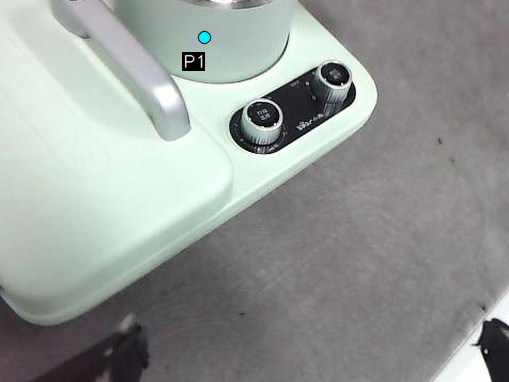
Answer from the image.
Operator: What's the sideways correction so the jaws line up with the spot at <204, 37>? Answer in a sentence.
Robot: Relative to the jaws, the side-to-side position of the spot at <204, 37> is 8.4 cm to the left.
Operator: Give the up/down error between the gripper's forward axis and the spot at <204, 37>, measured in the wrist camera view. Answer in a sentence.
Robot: According to the wrist camera, the spot at <204, 37> sits relative to the claw's center line at 7.1 cm up.
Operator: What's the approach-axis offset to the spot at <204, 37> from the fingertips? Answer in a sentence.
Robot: Moving straight along its axis, the tool tip reaches the level of the spot at <204, 37> after 28.8 cm.
